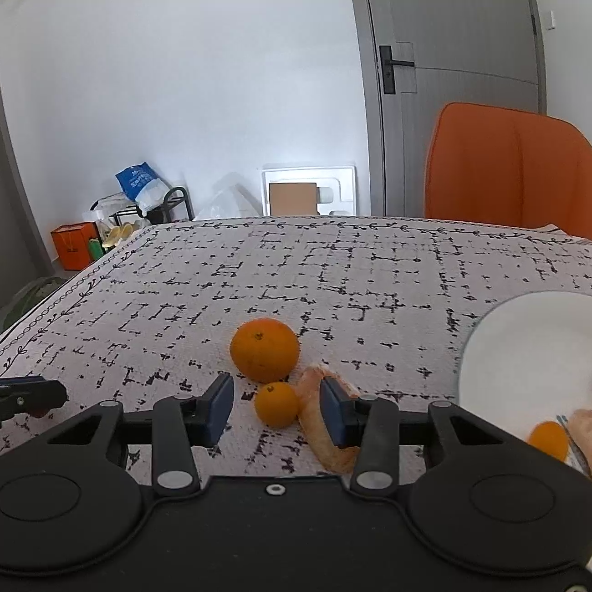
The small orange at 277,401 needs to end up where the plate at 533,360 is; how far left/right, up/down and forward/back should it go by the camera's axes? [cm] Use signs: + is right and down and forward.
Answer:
[+16.2, -1.6, -0.9]
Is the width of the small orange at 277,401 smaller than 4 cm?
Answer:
Yes.
